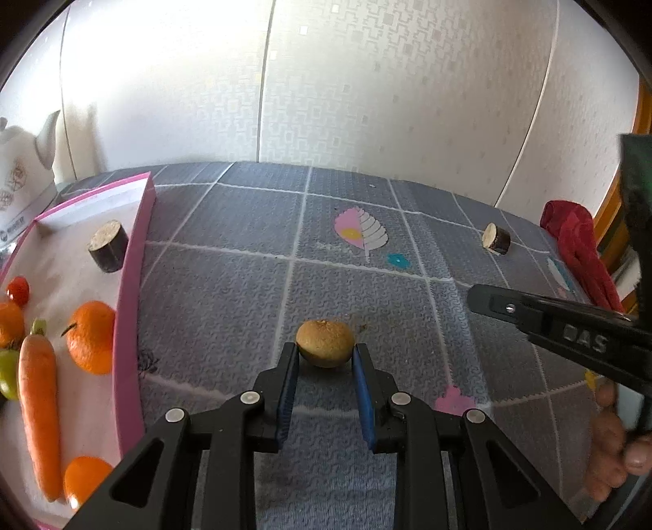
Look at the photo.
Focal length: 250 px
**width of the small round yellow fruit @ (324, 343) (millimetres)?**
28

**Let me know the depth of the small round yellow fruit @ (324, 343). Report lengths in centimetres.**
11.6

